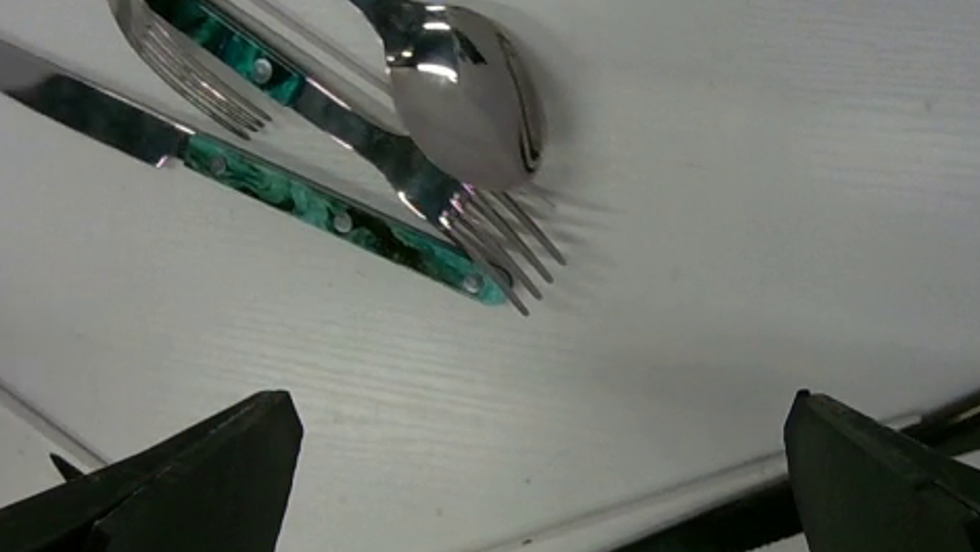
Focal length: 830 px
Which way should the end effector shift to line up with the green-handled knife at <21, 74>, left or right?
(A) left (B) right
A

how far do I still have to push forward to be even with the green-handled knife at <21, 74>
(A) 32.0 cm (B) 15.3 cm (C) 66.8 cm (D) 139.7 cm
B

